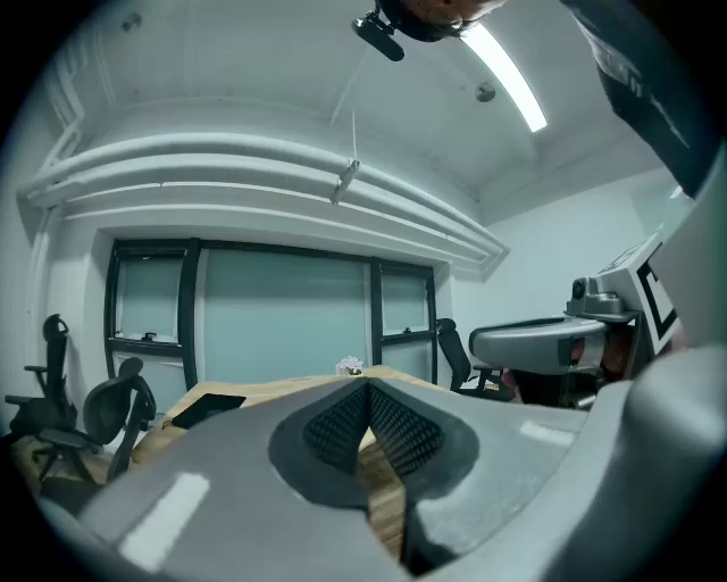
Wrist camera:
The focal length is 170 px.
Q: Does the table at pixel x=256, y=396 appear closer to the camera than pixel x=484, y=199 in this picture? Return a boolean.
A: True
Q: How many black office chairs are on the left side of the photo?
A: There are two black office chairs on the left side.
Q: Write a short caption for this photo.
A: Gripper's fisheye view of an office room
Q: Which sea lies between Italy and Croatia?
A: The Adriatic Sea
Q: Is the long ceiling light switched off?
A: No, the long ceiling light is glowing.
